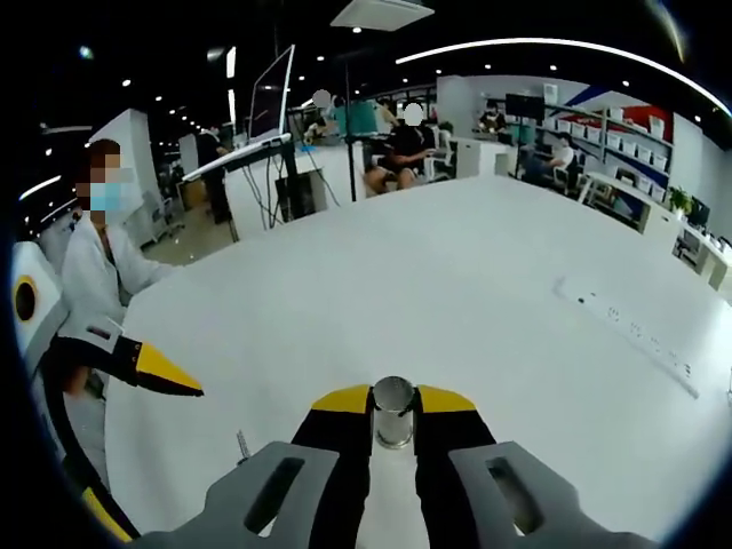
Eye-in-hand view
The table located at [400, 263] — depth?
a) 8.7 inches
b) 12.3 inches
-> b)
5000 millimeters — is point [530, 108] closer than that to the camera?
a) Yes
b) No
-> a)
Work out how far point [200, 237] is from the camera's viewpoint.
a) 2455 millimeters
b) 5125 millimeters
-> a)
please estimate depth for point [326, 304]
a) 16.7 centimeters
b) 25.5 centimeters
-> b)
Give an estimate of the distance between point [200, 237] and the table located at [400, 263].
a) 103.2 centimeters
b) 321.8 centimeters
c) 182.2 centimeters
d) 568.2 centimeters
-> b)
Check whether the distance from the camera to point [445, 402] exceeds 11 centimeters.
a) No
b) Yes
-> a)
